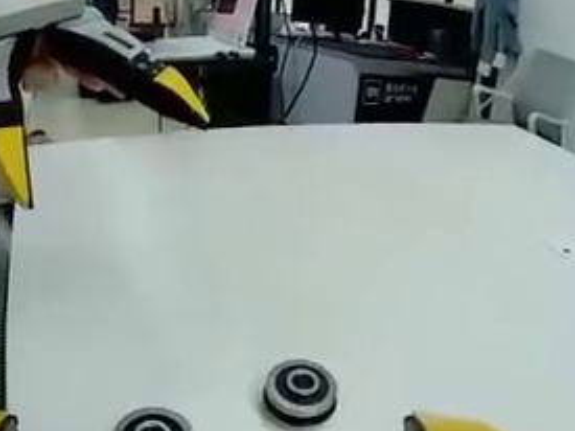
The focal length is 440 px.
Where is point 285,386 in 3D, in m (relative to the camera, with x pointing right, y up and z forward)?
(0.002, -0.097, 0.241)

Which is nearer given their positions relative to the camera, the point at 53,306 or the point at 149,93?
the point at 149,93

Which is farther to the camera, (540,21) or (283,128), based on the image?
(540,21)

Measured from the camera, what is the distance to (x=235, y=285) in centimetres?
35.0

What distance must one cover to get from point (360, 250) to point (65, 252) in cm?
27.5

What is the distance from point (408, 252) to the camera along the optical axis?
436 millimetres

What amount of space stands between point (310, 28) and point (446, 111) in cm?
97.2

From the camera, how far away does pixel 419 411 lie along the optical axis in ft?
0.84

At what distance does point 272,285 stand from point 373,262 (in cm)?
10.6

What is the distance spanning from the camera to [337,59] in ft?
7.13

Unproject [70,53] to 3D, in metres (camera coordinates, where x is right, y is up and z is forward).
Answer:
(-0.144, 0.112, 0.261)

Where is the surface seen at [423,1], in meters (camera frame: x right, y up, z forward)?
(1.052, 1.522, 2.860)

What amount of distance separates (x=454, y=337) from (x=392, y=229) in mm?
172

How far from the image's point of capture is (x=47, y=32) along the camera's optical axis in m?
0.25

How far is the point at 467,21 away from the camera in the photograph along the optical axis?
2539 millimetres

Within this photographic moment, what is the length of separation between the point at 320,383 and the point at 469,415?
0.354 ft

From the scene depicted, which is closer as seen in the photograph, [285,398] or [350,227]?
[285,398]

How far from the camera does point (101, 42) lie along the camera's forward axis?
257 millimetres

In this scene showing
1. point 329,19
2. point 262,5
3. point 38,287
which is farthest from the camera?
point 329,19

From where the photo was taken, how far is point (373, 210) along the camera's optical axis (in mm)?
512

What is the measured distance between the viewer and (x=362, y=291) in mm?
366

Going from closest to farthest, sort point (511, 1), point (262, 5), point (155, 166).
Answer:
1. point (155, 166)
2. point (262, 5)
3. point (511, 1)

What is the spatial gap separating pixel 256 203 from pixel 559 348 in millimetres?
345
